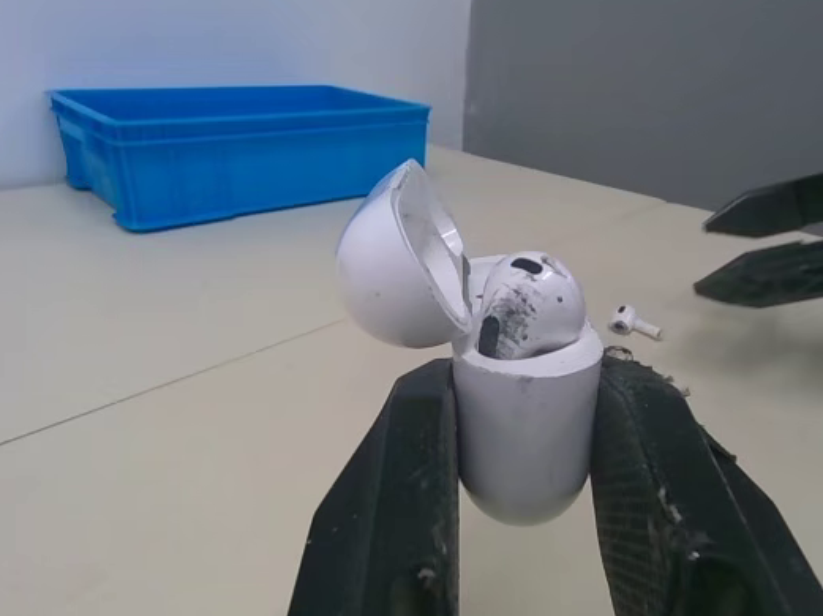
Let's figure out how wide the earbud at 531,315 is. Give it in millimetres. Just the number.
14
